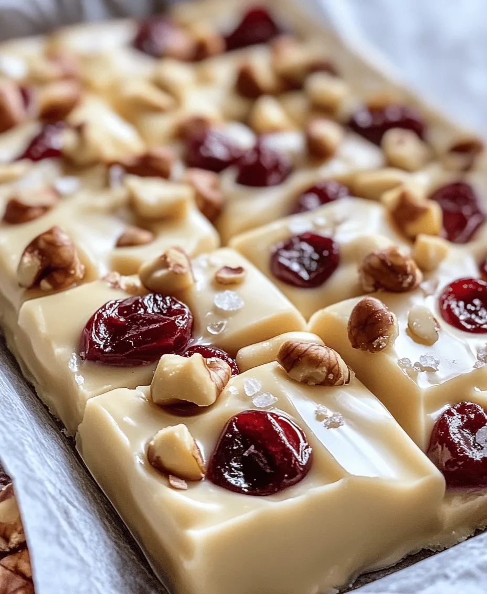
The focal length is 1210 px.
Query: How wide is the nut chunk seen at x=189, y=380, so I know how far to open the claw, in cm? Answer in JSON.
Result: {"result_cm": 1.0}
Query: What's the distance to the fudge square seen at x=94, y=377 from the camera position, in cm? Answer in JSON.
Result: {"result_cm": 15.7}
Query: how long the glossy red cherry seen at x=136, y=331 is, in cm? Answer in JSON.
Result: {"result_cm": 1.5}
Query: The fudge square seen at x=94, y=377 and the glossy red cherry seen at x=136, y=331: distance, in cm? Answer in JSON.
Result: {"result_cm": 0.8}
Query: If I'm looking through this camera, how far away is the nut chunk seen at x=189, y=380, in cm? Answer in JSON.
Result: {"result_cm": 14.8}
